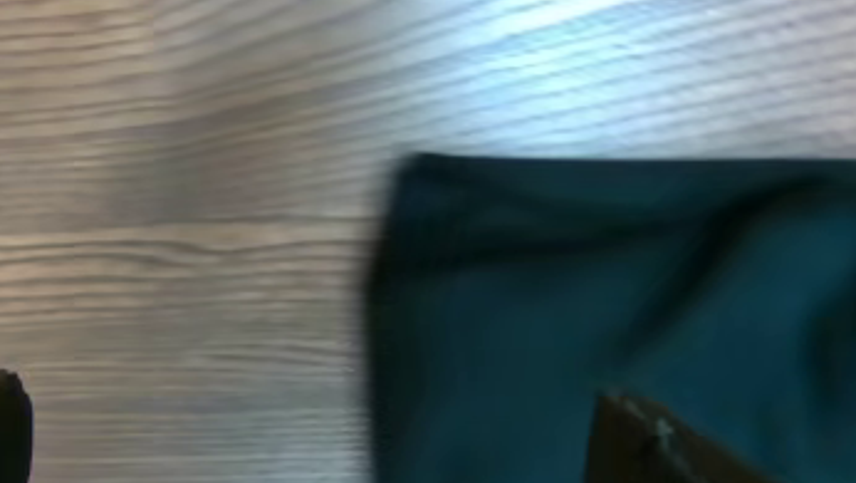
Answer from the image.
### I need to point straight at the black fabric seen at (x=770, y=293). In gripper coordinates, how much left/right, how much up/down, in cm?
It's 16.9 centimeters right and 11.1 centimeters down.

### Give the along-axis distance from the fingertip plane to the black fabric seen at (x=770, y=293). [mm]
Estimated 168 millimeters.

